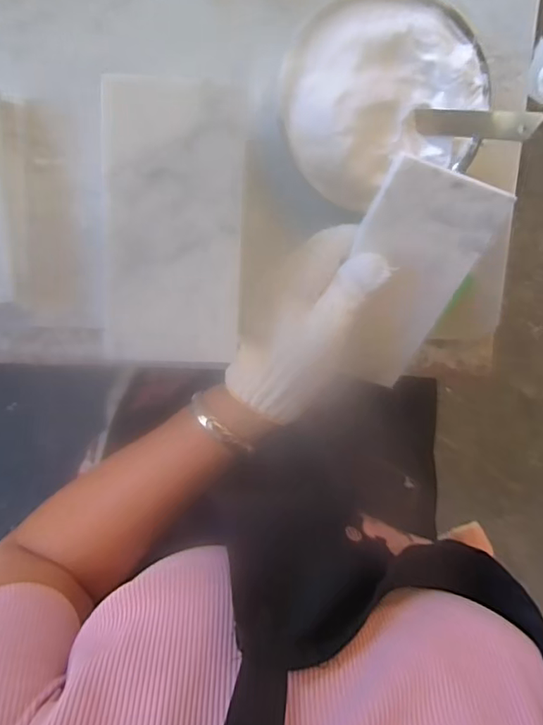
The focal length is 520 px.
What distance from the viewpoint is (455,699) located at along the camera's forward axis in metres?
0.242

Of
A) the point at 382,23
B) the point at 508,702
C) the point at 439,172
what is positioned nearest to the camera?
the point at 508,702

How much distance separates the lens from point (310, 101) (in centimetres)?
34.5

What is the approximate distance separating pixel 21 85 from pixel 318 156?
0.737ft

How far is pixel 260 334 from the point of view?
32.4 centimetres

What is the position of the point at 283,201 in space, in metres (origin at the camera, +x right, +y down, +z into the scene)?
(0.009, -0.127, 0.400)

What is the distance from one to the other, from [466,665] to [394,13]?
0.388m

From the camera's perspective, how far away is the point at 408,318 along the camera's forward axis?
0.349m

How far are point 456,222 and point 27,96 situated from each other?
0.314m

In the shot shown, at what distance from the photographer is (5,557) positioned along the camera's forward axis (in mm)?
335

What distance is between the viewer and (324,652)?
9.87 inches

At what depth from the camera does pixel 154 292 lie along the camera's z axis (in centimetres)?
27.6

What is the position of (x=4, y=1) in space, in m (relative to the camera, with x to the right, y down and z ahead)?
(-0.195, -0.264, 0.348)

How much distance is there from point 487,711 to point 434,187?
0.845 ft

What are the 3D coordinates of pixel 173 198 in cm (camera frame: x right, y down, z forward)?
(-5.3, -8.9, 27.0)

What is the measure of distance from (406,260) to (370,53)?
150mm

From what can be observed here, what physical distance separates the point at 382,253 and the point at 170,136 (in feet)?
0.472

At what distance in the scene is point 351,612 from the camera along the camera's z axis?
0.268m

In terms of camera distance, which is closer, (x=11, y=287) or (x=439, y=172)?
(x=439, y=172)

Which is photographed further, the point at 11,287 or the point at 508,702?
the point at 11,287

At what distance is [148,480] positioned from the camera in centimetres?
34.4

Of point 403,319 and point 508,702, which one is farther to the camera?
point 403,319

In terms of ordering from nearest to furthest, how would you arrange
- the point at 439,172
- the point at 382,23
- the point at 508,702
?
1. the point at 508,702
2. the point at 439,172
3. the point at 382,23
